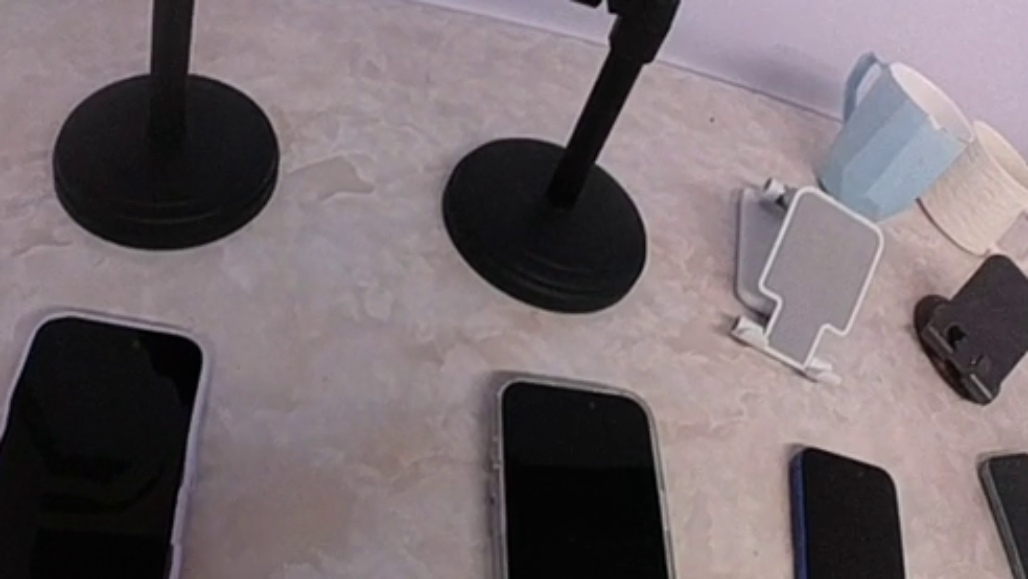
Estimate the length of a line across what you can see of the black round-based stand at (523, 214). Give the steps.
True span: about 10.8 cm
Edges: (454, 176), (638, 277)
Apparent span = sqrt((638 - 454)^2 + (277 - 176)^2) = 210 px
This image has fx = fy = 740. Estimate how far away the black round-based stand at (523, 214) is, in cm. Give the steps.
Distance = focal length * true span / apparent span = 740 * 10.8 / 210 = 38.1 cm
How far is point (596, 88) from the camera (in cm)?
31.6
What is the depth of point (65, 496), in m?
0.22
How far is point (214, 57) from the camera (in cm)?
38.9
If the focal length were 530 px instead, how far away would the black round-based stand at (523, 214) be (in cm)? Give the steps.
Distance = focal length * true span / apparent span = 530 * 10.8 / 210 = 27.3 cm
